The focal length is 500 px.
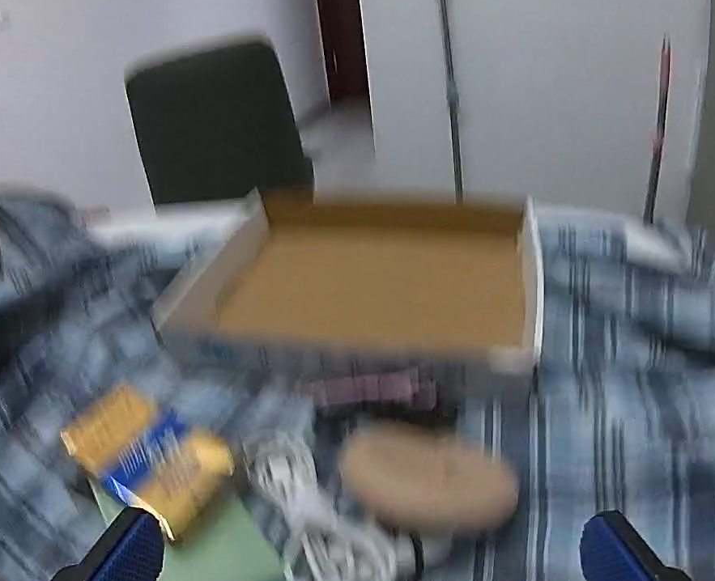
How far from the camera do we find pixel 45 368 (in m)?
0.328

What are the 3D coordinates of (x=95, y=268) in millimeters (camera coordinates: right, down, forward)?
(-224, -26, 388)

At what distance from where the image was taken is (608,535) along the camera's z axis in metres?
0.086

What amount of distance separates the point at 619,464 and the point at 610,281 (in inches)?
6.04

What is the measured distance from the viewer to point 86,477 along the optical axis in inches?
8.99

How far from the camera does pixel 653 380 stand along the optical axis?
0.897 feet

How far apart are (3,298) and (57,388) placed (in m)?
0.092

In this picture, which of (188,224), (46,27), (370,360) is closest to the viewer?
(370,360)

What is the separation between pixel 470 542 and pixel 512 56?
131.7cm

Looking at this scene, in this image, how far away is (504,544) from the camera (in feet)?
0.652

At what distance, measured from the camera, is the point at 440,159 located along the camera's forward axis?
1453mm

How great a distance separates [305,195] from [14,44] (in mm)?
1814

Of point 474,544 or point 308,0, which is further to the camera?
point 308,0

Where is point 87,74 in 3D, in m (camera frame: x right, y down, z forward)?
(-1.154, -0.981, 1.789)

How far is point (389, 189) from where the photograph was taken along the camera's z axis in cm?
157.0

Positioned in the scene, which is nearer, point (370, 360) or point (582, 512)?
point (582, 512)

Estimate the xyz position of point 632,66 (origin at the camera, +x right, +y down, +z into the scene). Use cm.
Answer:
(71.9, -63.3, 109.7)

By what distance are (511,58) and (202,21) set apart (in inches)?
79.06

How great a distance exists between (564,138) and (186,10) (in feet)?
6.999

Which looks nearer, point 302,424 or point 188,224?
point 302,424

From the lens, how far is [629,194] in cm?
129.1

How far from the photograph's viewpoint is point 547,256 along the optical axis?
39.4 cm

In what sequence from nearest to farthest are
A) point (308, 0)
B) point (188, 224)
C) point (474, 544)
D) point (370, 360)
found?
point (474, 544)
point (370, 360)
point (188, 224)
point (308, 0)
